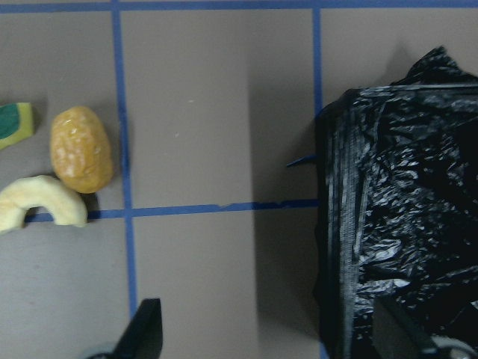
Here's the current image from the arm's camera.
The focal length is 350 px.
What left/right and up/down correction puts the black-lined bin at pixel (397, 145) dead ahead of the jaws?
A: left 15.5 centimetres; up 7.3 centimetres
B: left 15.5 centimetres; down 7.3 centimetres
C: right 15.5 centimetres; down 7.3 centimetres
D: right 15.5 centimetres; up 7.3 centimetres
-> D: right 15.5 centimetres; up 7.3 centimetres
how far in front of the tool tip is the black-lined bin, along the approach
A: 10.7 centimetres
B: 5.2 centimetres
C: 22.1 centimetres
-> C: 22.1 centimetres
